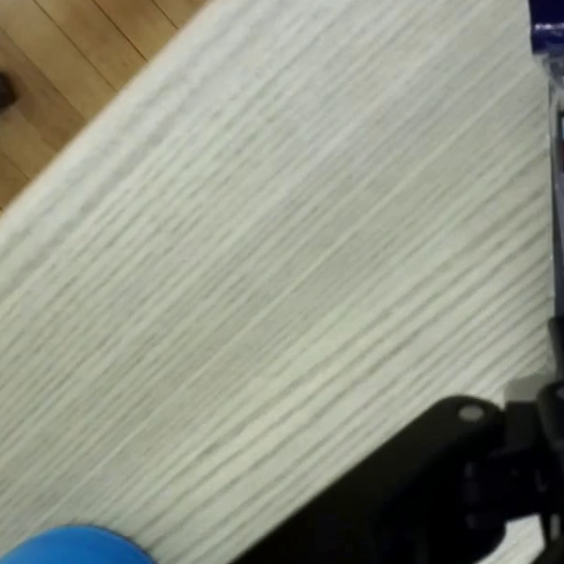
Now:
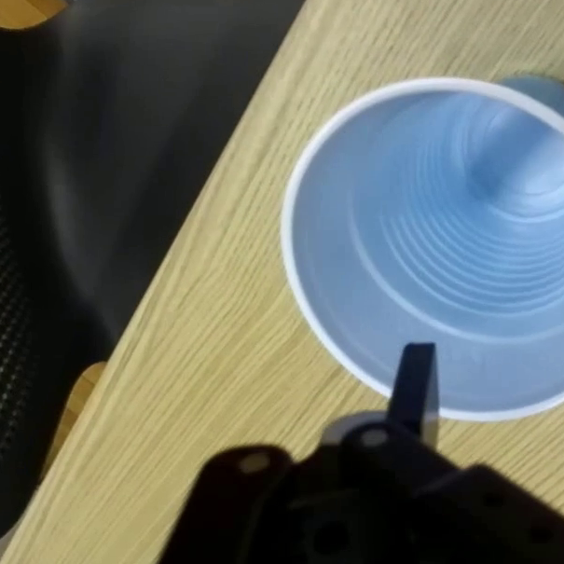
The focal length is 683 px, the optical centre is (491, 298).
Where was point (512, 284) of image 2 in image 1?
out of view
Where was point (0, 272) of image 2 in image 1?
out of view
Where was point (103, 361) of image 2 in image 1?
out of view
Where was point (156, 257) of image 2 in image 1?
out of view
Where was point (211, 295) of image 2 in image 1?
out of view
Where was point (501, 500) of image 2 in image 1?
on the gripper
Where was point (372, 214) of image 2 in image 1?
out of view
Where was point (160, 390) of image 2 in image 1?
out of view
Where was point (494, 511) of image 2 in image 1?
on the gripper
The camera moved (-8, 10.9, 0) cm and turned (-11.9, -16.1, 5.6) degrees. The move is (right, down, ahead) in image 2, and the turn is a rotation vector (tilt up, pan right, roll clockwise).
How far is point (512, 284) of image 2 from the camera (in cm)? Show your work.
Same point in image 1: out of view, so can't triangulate
Estimated depth ≈ 23.6 cm
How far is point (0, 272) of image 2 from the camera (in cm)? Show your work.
Same point in image 1: out of view, so can't triangulate
Estimated depth ≈ 60.0 cm
